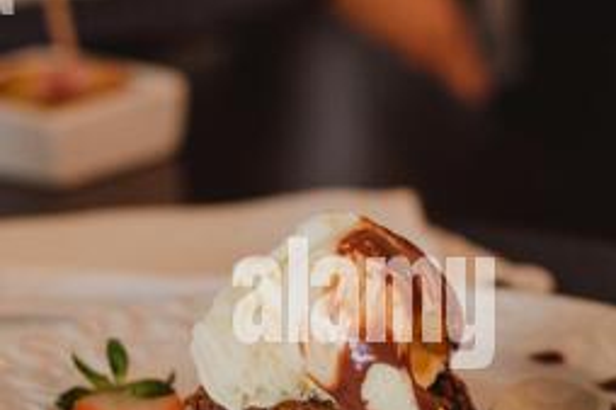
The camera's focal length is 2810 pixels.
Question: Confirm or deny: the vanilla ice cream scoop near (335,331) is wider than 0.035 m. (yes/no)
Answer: Yes

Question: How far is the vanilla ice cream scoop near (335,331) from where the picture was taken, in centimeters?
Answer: Roughly 64.6 cm

